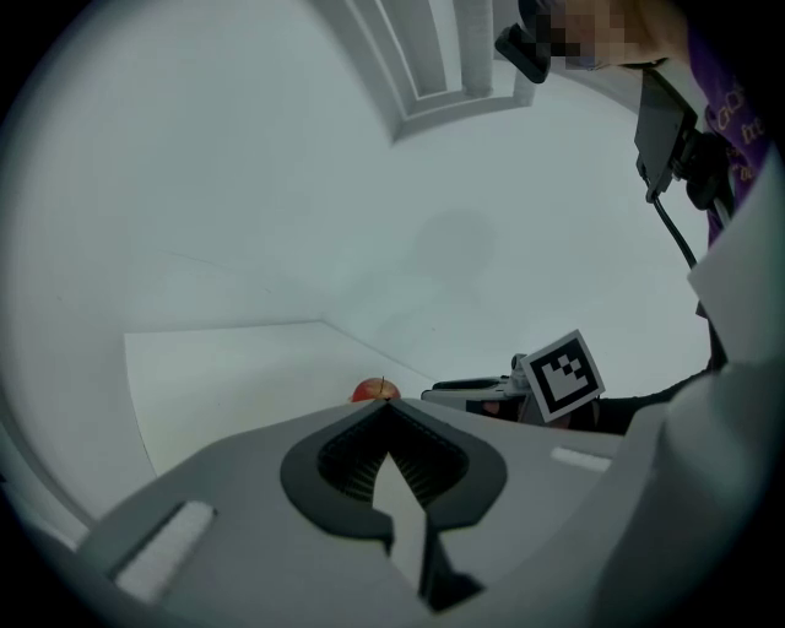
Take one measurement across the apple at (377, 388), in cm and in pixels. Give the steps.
True span ≈ 6.6 cm
Edge pixels: (355, 390), (397, 387)
Span in the image = sqrt((397 - 355)^2 + (390 - 387)^2) = 42 px
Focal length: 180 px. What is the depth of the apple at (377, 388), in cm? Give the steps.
Distance = focal length * true span / span in the image = 180 * 6.6 / 42 = 28.3 cm
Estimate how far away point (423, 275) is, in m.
0.605
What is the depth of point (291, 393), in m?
0.283
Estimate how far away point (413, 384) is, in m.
0.506
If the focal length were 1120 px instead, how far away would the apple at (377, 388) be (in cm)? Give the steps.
Distance = focal length * true span / span in the image = 1120 * 6.6 / 42 = 176.0 cm
